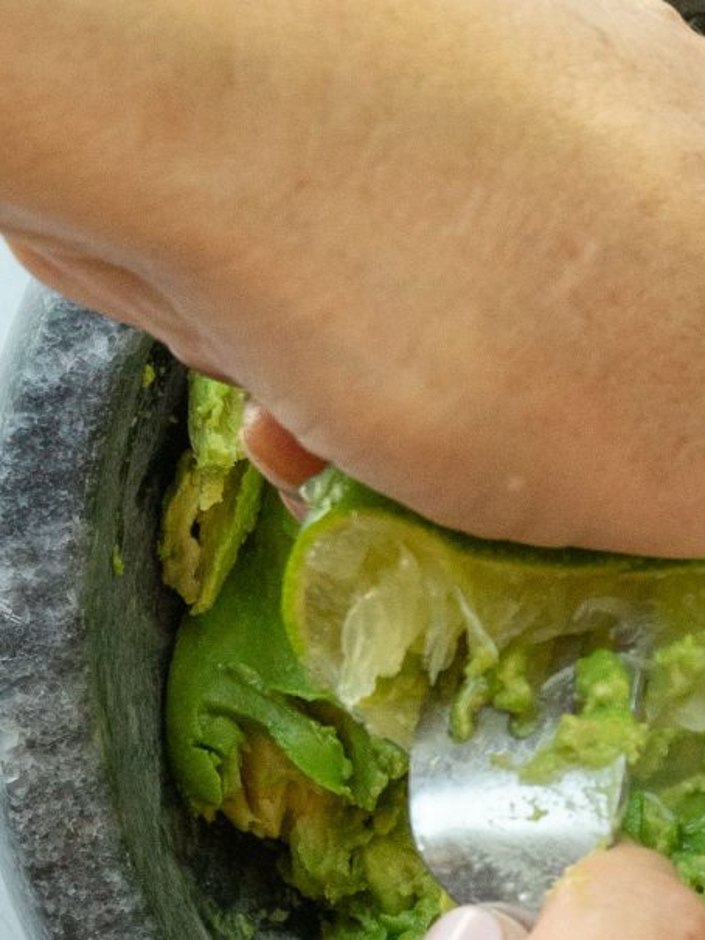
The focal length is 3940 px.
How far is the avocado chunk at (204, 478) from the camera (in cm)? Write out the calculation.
Edges: (237, 389), (192, 613)
Physical size ≈ 2.6 cm
Apparent size = sqrt((237 - 192)^2 + (613 - 389)^2) = 228 px
Distance from the camera = focal length * physical size / apparent size = 3940 * 2.6 / 228 = 44.9 cm
